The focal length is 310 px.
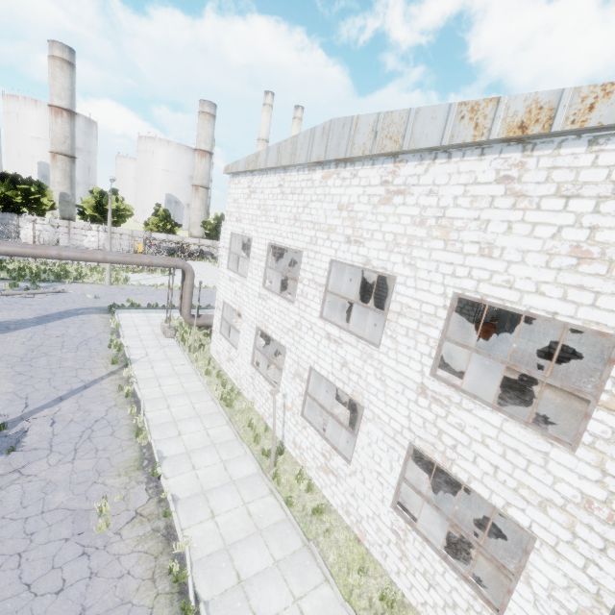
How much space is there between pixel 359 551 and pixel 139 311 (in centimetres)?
2331

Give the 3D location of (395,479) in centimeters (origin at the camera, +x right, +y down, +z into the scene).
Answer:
(237, 464, 827)

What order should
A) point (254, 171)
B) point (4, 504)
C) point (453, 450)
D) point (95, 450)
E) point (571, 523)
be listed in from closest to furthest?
point (571, 523), point (453, 450), point (4, 504), point (95, 450), point (254, 171)

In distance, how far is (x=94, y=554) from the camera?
7.66m

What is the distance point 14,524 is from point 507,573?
38.6 feet

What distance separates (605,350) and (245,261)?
17.7 metres

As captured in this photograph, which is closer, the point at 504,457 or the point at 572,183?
the point at 572,183

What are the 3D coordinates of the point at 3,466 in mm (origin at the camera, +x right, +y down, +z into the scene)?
(-9381, 4905, 9484)

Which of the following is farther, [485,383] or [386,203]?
[485,383]

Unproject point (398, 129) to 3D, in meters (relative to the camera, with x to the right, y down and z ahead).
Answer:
(2.33, -4.57, 7.88)

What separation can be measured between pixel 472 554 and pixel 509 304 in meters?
7.94

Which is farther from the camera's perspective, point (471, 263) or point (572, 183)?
point (471, 263)

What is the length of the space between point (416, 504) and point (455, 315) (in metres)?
9.60

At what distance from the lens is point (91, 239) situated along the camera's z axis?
127 feet

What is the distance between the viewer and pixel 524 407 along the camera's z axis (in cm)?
924

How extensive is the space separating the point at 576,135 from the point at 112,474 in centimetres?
1454

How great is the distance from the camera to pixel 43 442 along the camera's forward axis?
35.0 ft

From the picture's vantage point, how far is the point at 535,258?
18.8 ft

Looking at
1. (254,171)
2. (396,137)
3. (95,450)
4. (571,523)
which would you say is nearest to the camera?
(571,523)

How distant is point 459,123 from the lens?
6598 millimetres

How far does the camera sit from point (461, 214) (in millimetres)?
6859

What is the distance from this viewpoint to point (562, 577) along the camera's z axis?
213 inches

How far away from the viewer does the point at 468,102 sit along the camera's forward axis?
6453 mm
